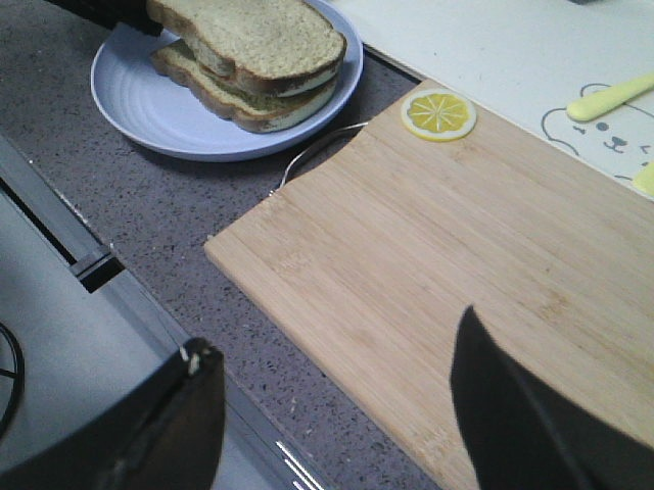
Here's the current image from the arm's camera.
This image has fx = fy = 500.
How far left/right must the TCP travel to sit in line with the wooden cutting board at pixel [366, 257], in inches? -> 0.9 to the right
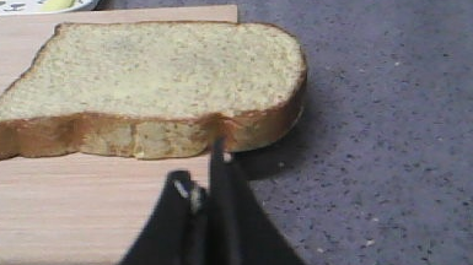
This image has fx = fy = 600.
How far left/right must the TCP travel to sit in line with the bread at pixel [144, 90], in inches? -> 1.1 to the left
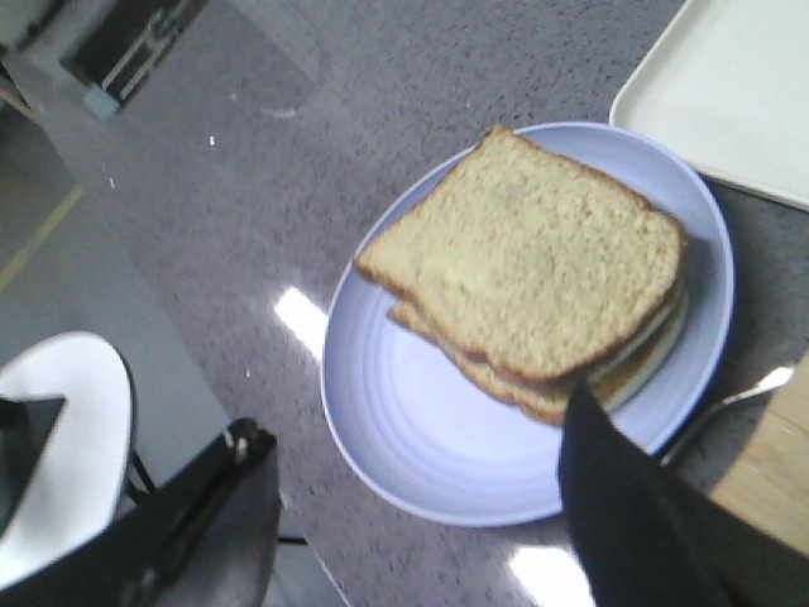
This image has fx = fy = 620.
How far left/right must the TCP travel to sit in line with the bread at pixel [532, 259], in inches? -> 2.1 to the right
